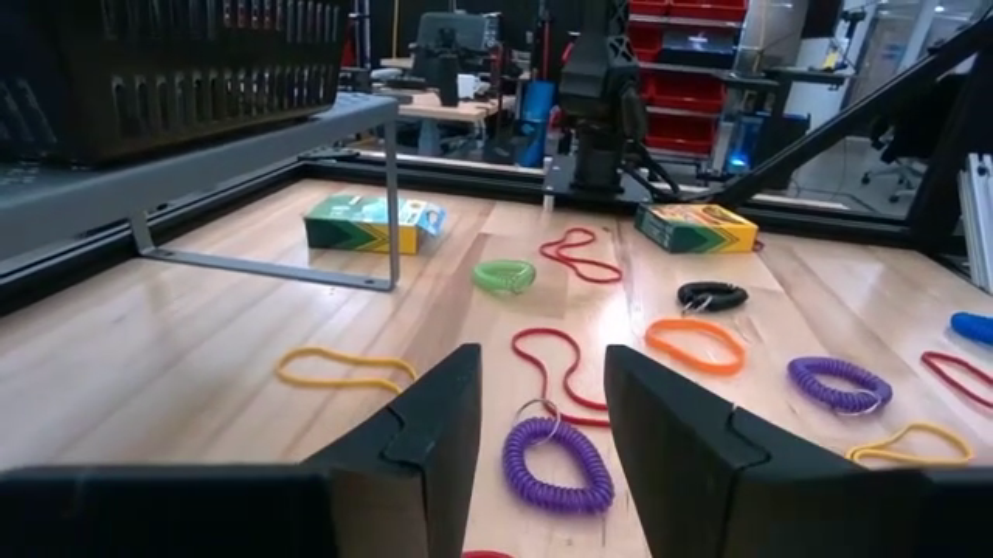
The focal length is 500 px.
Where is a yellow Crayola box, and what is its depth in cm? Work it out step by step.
Position in the image: (694, 230)
Opposite edges: (638, 228), (756, 228)
Apparent size = 756 - 638 = 118 px
Actual size ≈ 11.3 cm
Distance from the camera = focal length × actual size / apparent size = 500 × 11.3 / 118 = 47.9 cm
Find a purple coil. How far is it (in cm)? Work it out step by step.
Position in the image: (563, 501)
Opposite edges: (503, 466), (604, 466)
Apparent size = 604 - 503 = 101 px
Actual size ≈ 4.5 cm
Distance from the camera = focal length × actual size / apparent size = 500 × 4.5 / 101 = 22.3 cm
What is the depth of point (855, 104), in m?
0.511
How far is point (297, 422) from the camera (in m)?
0.245
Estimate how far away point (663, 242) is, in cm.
49.4
